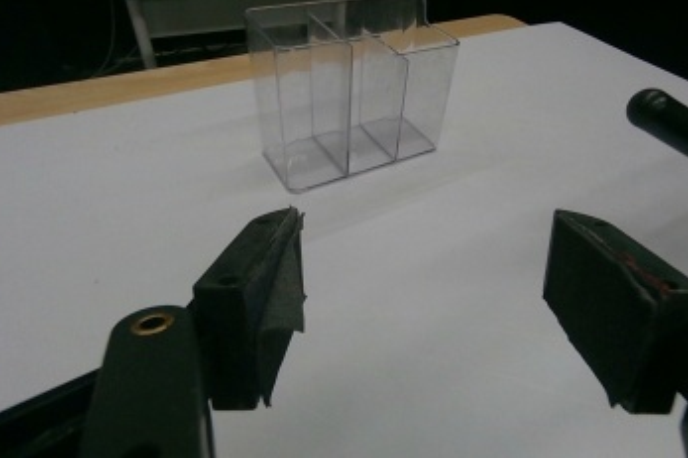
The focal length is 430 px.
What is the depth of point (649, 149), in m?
0.378
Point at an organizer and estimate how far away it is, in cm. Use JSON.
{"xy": [355, 62], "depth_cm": 25.0}
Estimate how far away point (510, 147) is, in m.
0.359
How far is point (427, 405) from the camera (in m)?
0.198
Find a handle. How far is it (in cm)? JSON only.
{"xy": [661, 115], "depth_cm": 16.9}
